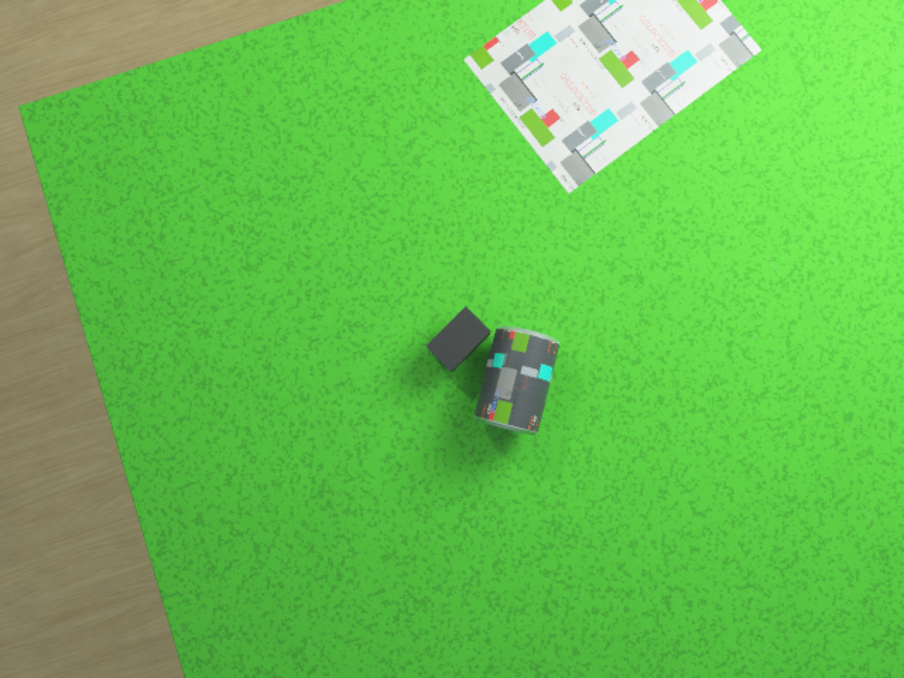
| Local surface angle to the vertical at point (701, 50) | 90° |
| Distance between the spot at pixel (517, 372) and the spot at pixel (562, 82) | 37.0 centimetres |
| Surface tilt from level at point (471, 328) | 0° |
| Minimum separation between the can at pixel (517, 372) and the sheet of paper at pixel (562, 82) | 18.1 centimetres |
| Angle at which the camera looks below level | 85° |
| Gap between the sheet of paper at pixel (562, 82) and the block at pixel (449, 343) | 18.9 centimetres |
